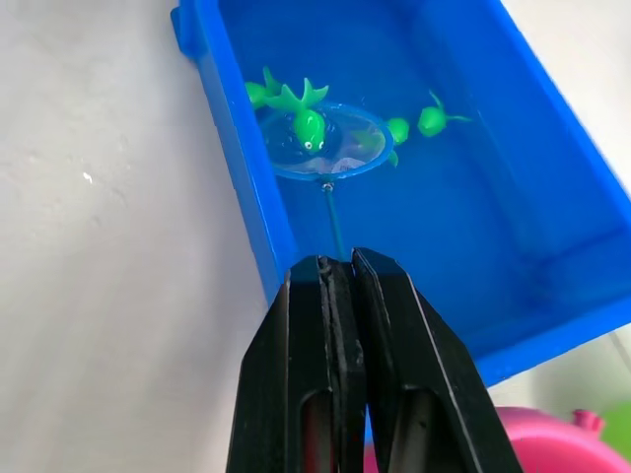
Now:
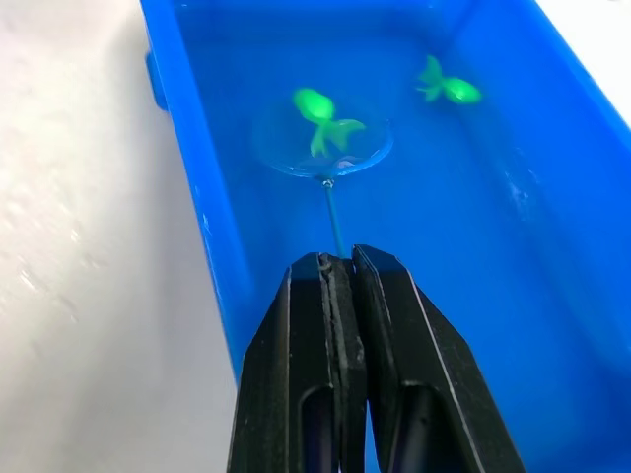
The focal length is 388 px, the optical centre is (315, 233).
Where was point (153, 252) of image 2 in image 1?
[205, 201]
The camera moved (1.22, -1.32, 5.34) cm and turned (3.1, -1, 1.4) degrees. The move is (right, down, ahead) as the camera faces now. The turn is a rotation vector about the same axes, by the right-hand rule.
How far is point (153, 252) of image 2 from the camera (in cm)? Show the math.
Match in image 1: (205, 201)
Lens distortion: small
Without the rotation = (205, 201) rotated by (-3.1, 1, -1.4) degrees = (212, 225)
Shift in x = 212 − 153 = 59 px
Pixels from centre = 212 − 315 = -103 px
Depth = (focal length × move right − pixels from centre × move ahead) / shift = (388 × 1.22 − (-103) × 5.34) / 59 = (473.36 − (-550.02)) / 59 = 1023.38 / 59 = 17.3 cm
